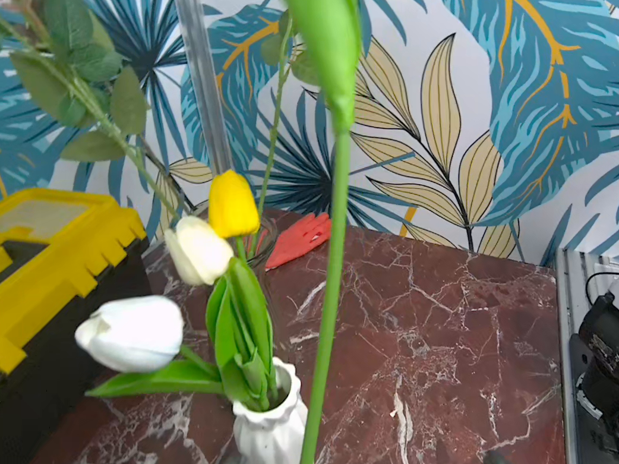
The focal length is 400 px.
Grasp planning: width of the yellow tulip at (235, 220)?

3 cm

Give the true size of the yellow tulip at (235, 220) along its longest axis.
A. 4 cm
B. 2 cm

A. 4 cm

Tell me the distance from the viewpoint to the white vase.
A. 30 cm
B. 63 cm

A. 30 cm

